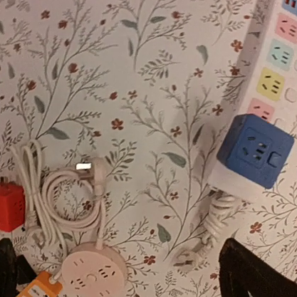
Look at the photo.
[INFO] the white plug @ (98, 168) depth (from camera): 30.6 centimetres.
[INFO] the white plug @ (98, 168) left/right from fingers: Left by 2.5 centimetres.
